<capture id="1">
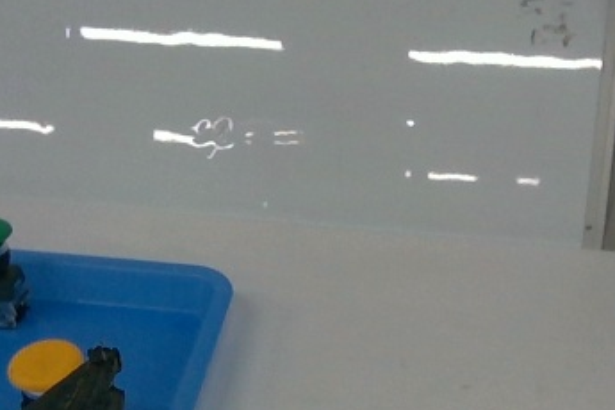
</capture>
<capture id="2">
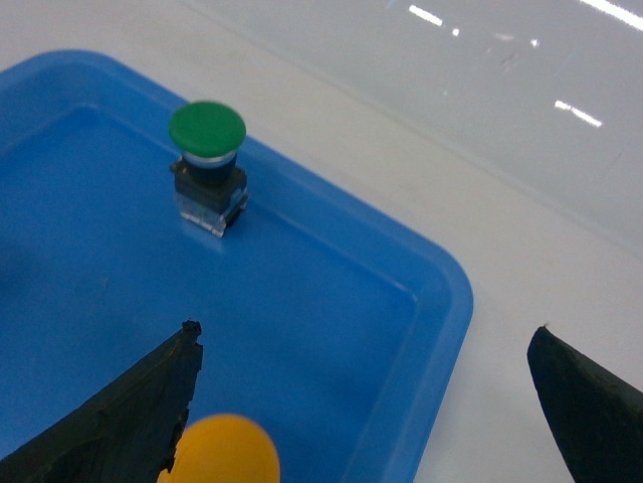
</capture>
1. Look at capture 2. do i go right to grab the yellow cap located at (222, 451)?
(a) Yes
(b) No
b
